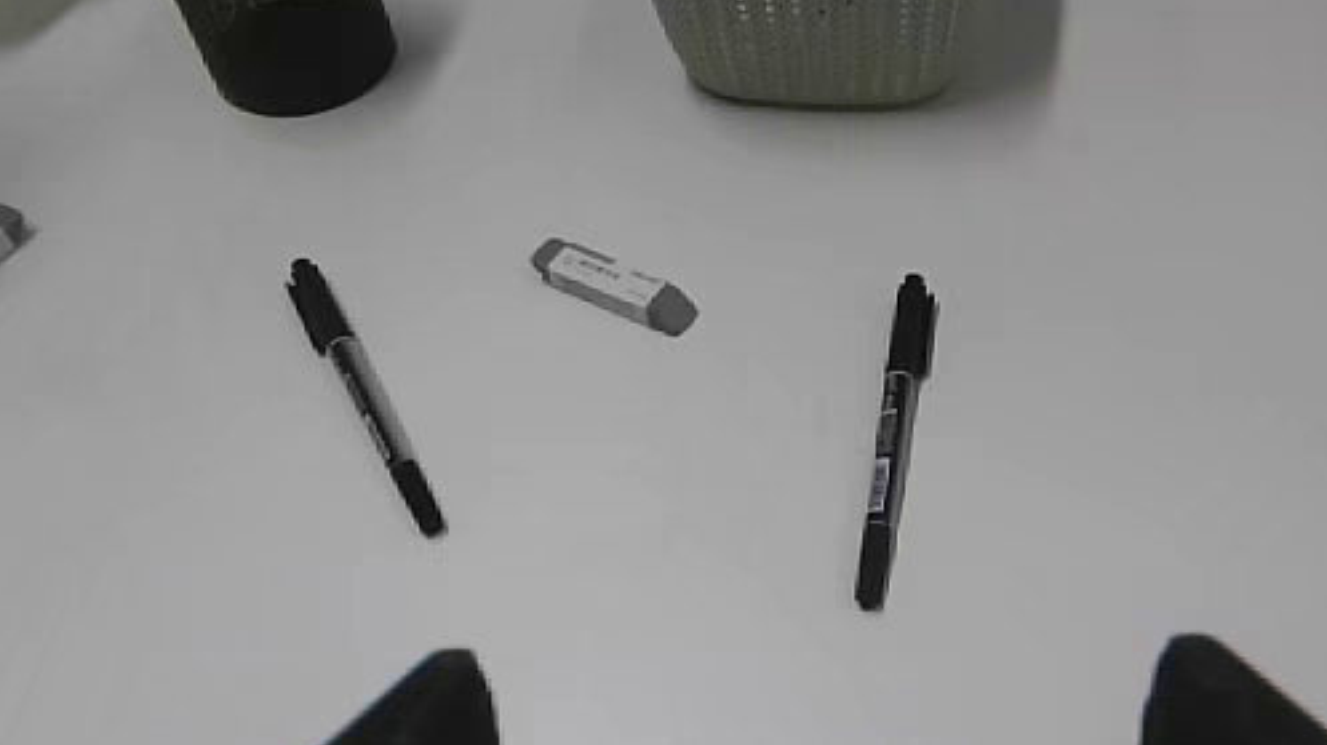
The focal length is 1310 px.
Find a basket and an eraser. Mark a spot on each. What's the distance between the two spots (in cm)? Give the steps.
Basket: pixel (788, 1), depth ≈ 49.3 cm
Eraser: pixel (575, 268), depth ≈ 47.8 cm
Gap in the image plane ≈ 12.8 cm
Depth gap = 49.3 − 47.8 = 1.5 cm
Total distance = √(gap in the image plane² + depth gap²) = √(12.8² + 1.5²) = 12.9 cm
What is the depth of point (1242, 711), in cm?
10.2
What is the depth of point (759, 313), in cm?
47.6
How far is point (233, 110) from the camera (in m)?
0.552
